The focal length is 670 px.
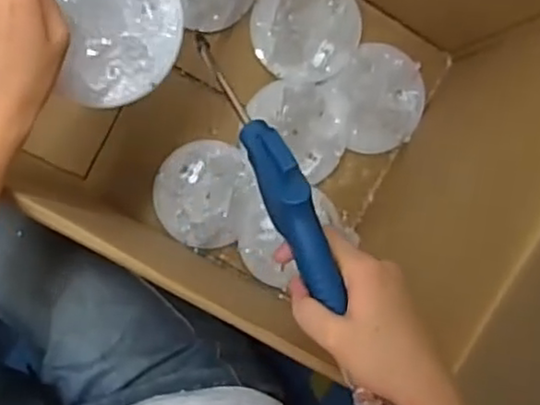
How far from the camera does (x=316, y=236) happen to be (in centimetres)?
40.6

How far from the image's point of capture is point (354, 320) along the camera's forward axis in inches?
15.24

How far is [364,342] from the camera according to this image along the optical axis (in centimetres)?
38.2

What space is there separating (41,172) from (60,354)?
267 millimetres

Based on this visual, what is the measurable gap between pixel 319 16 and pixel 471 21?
20.9 cm

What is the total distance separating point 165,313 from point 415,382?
271mm

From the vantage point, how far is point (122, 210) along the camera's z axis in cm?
81.6

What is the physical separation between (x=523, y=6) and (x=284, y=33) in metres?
0.278

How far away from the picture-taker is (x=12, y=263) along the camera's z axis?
593mm

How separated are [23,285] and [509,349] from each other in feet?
1.369

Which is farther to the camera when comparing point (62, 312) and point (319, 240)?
point (62, 312)

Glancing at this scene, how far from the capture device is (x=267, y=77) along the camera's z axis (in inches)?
32.96

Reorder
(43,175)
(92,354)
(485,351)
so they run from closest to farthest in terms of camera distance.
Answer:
(485,351) < (92,354) < (43,175)

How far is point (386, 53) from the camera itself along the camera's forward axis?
853 mm

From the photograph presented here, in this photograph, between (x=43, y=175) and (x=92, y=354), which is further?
(x=43, y=175)

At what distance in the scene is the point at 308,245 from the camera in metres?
0.406

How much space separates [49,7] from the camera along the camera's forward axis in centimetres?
42.1

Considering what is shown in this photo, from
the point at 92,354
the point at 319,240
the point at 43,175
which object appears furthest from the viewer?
the point at 43,175

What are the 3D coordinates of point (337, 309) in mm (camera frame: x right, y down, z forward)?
(40, 64, 399)

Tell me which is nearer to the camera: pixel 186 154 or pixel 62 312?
pixel 62 312

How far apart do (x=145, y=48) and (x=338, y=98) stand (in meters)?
0.371

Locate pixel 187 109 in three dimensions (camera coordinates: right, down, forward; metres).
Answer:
(-0.101, -0.113, 0.818)

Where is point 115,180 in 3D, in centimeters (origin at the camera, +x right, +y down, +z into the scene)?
(-19.1, -2.8, 81.4)
